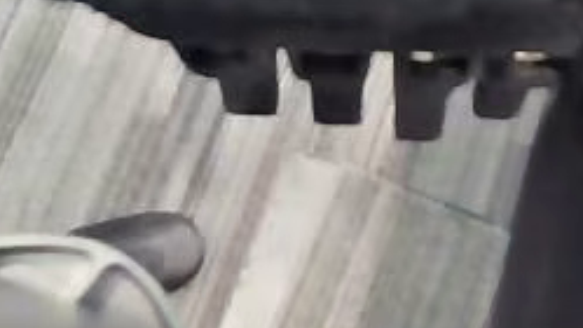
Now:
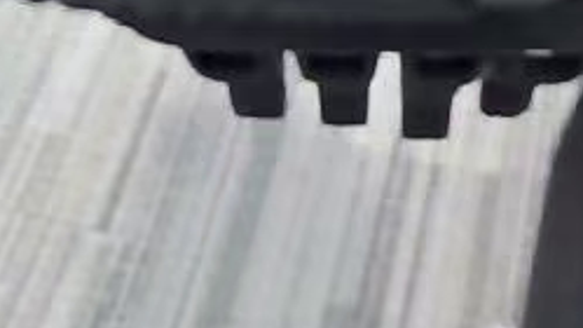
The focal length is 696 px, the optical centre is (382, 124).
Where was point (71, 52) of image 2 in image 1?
out of view
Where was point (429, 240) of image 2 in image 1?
hidden
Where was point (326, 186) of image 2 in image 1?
out of view
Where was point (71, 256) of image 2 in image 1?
out of view
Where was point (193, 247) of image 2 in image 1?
out of view
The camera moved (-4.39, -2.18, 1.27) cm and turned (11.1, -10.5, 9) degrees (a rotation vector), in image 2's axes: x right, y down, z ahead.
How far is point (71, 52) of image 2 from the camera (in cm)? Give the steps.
Same point in image 1: out of view, so can't triangulate
Depth by eye ≈ 63.7 cm
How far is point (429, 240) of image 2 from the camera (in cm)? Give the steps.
Same point in image 1: hidden, so can't triangulate
Depth by eye ≈ 60.8 cm
